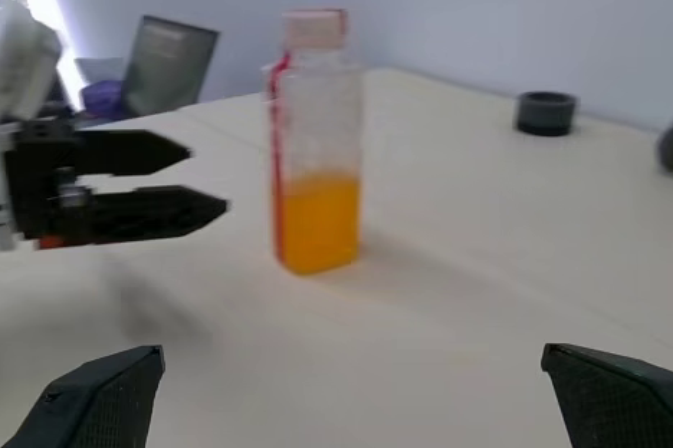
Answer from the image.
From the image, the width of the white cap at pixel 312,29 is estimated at 0.021 meters.
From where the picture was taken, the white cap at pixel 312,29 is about 0.309 meters away.
